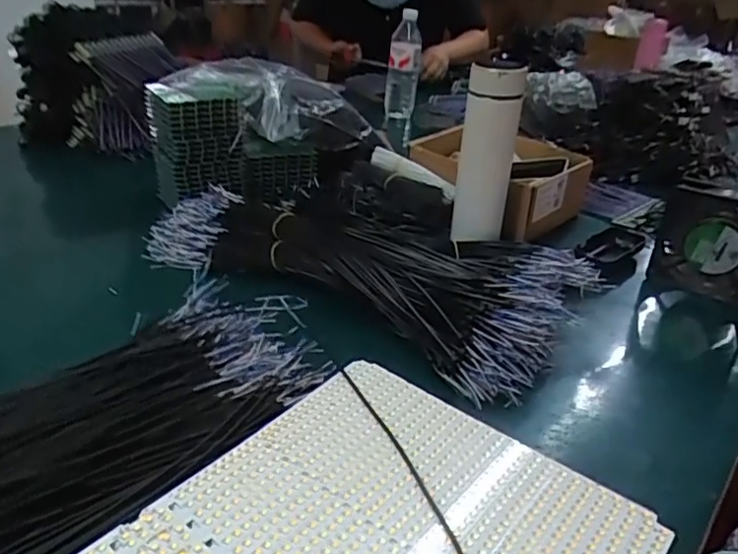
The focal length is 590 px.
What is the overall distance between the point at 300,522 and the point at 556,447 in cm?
21.7

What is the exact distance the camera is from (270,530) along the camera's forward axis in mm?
335

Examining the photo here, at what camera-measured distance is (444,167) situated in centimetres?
84.5

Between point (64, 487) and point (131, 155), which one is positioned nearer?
point (64, 487)

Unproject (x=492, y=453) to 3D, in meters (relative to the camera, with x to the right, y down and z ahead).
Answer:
(0.082, 0.117, 0.391)

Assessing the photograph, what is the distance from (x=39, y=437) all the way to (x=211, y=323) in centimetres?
17.3

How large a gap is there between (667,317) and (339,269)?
386 mm

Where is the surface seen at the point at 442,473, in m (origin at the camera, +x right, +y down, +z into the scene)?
(0.047, 0.126, 0.379)

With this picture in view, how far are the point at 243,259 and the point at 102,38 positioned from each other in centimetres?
65.1

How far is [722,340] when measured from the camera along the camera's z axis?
665 millimetres

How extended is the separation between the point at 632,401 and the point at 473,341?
0.154m

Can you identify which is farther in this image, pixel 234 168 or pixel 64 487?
pixel 234 168

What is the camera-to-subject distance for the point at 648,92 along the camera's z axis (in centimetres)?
107.6

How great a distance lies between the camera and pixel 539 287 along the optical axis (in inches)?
23.44

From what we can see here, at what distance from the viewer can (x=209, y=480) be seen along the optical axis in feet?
1.199

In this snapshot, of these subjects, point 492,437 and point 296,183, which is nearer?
point 492,437

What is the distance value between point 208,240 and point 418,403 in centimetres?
37.5

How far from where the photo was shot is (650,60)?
1691 millimetres

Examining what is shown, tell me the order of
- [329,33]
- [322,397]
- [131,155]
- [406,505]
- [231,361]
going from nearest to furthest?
[406,505] → [322,397] → [231,361] → [131,155] → [329,33]

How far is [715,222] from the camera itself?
25.89 inches

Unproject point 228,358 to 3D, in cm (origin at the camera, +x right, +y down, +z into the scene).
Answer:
(-12.0, 6.9, 50.1)

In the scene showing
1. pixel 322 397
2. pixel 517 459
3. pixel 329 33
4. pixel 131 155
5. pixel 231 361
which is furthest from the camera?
pixel 329 33

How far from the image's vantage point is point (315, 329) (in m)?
0.552
